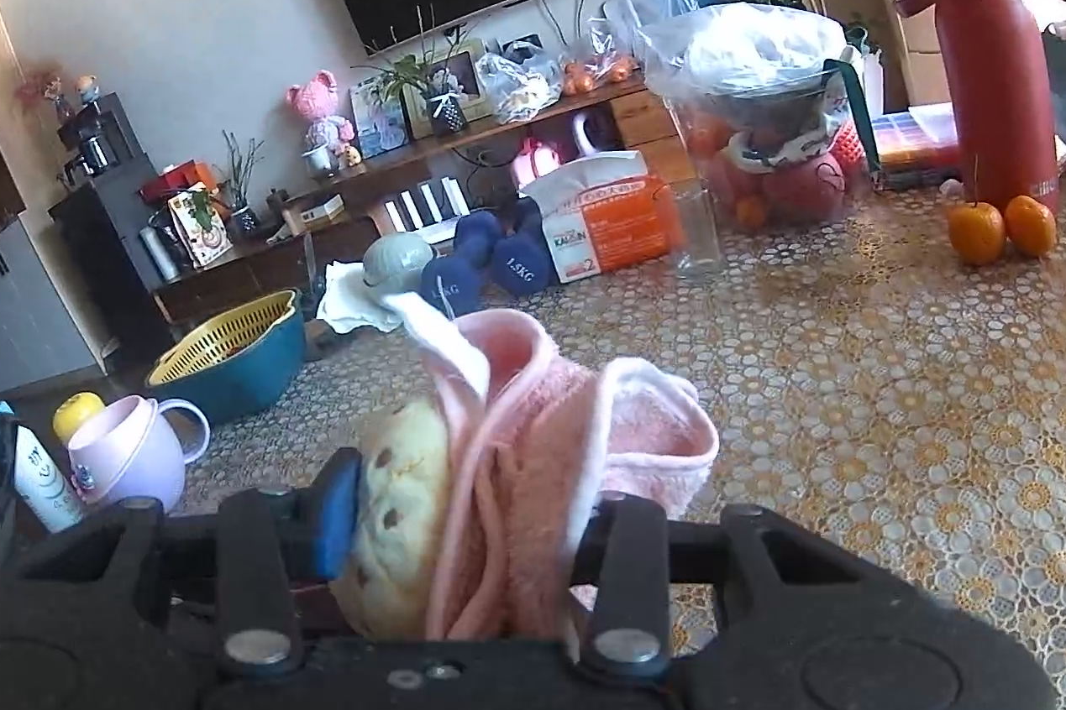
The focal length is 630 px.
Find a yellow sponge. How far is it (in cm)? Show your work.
Location: (400, 504)
Edges: (358, 509), (443, 525)
Apparent span = √((443 − 358)² + (525 − 509)²) = 86 px
Actual span ≈ 1.7 cm
Depth = focal length × actual span ÷ apparent span = 630 × 1.7 ÷ 86 = 12.5 cm
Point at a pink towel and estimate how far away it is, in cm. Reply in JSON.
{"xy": [543, 420], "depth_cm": 11.9}
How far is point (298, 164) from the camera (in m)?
2.31
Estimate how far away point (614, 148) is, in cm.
168.7
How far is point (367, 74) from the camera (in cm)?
206.6
